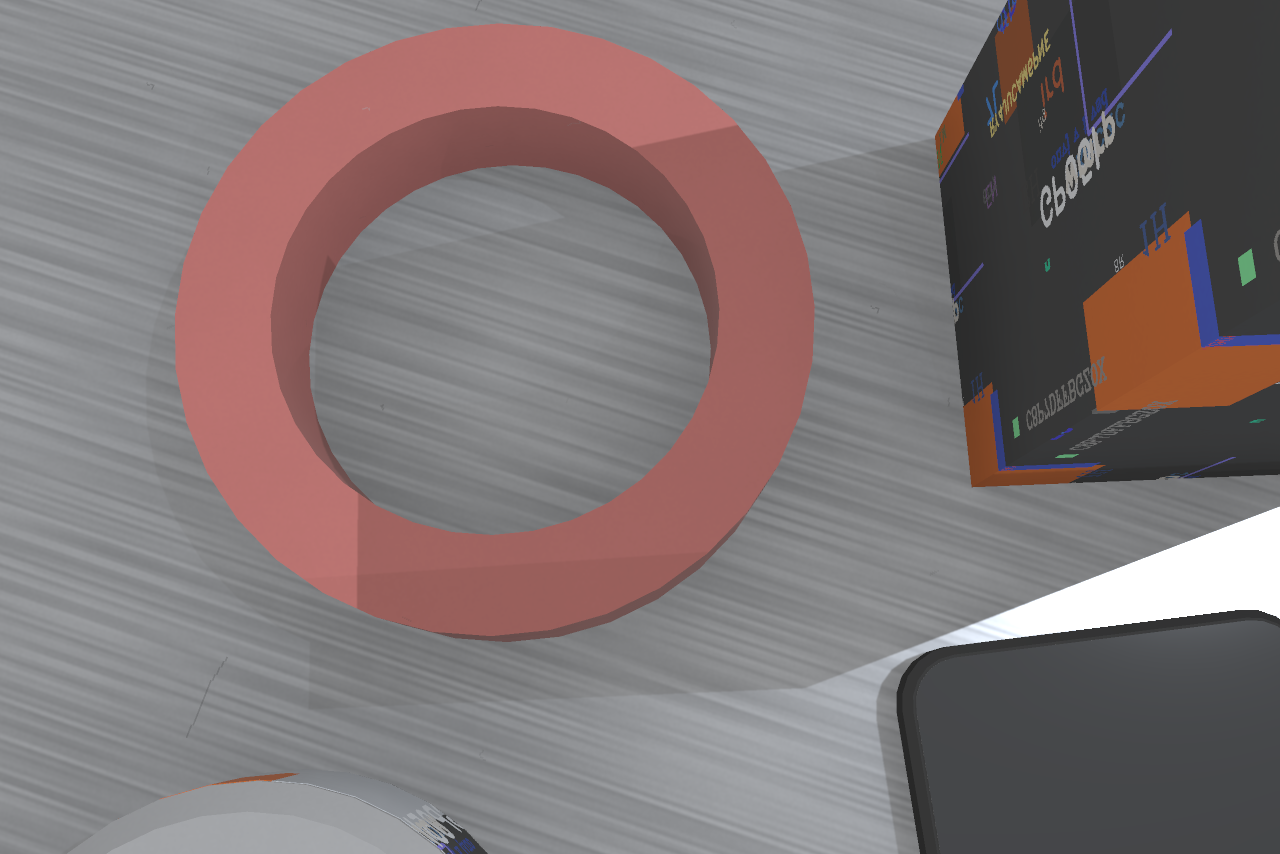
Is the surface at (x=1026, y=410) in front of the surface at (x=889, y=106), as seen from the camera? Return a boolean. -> true
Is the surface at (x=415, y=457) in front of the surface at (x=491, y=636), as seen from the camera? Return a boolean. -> false
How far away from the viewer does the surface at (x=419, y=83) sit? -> 209 mm
